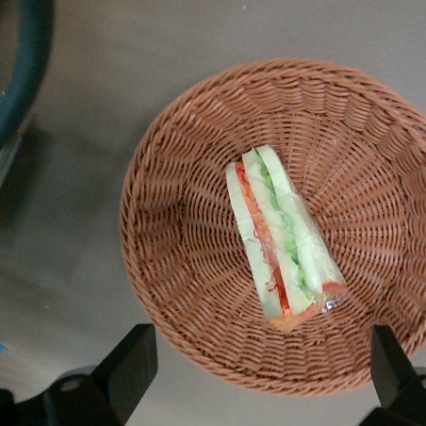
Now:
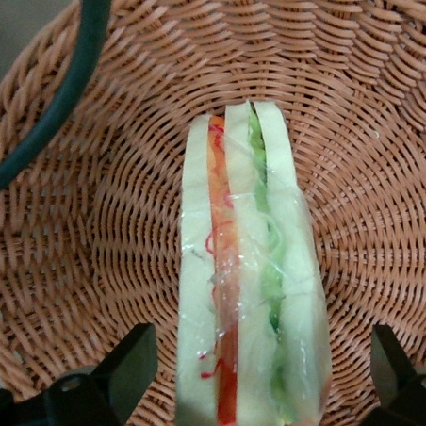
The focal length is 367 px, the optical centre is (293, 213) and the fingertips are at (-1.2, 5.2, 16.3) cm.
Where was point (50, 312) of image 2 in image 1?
[160, 260]
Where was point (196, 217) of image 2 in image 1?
[245, 222]
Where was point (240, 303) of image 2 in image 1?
[277, 256]
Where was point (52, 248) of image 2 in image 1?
[159, 223]
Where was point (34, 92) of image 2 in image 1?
[151, 155]
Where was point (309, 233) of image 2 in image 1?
[304, 214]
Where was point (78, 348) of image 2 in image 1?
[174, 281]
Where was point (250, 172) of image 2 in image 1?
[265, 191]
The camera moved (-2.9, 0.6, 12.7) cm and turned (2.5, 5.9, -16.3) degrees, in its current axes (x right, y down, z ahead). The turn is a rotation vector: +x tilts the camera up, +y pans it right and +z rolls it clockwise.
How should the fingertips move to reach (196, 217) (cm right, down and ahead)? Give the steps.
Same point in image 1: (245, 222)
Lens distortion: small
With the camera's turn undone = (245, 222) rotated by (-2.5, -5.9, 16.3) degrees = (203, 219)
Disparity in x = 203 - 196 = 7 px, too small to triangulate
Depth by eye: about 14.4 cm
Right of the camera = (x - centre x) * depth / focal length = (196 - 293) * 14.4 / 367 = -3.8 cm
Down from the camera = (y - centre y) * depth / focal length = (217 - 213) * 14.4 / 367 = 0.2 cm
From the fingertips = (right, down, depth) - fingertips = (-3.8, 0.2, 14.4) - (-1.2, 5.2, 16.3) = (-2.6, -5.0, -1.9) cm
Between the fingers? no
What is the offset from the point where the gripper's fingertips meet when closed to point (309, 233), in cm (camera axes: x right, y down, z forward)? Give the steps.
Same point in image 1: (304, 214)
Lens distortion: small
With the camera's turn undone = (304, 214) rotated by (-2.5, -5.9, 16.3) degrees = (264, 228)
Disparity in x = 264 - 309 = -45 px
Pixels from centre = 264 - 293 = -29 px
Depth = (focal length * move right - pixels from centre * move ahead) / disparity = (367 * (-2.9) - (-29) * 12.7) / (-45) = (-1064.3 - (-368.3)) / (-45) = -696 / (-45) = 15.5 cm
Right of the camera = (x - centre x) * depth / focal length = (309 - 293) * 15.5 / 367 = 0.7 cm
Down from the camera = (y - centre y) * depth / focal length = (233 - 213) * 15.5 / 367 = 0.8 cm
From the fingertips = (right, down, depth) - fingertips = (0.7, 0.8, 15.5) - (-1.2, 5.2, 16.3) = (1.9, -4.4, -0.8) cm
Between the fingers? no
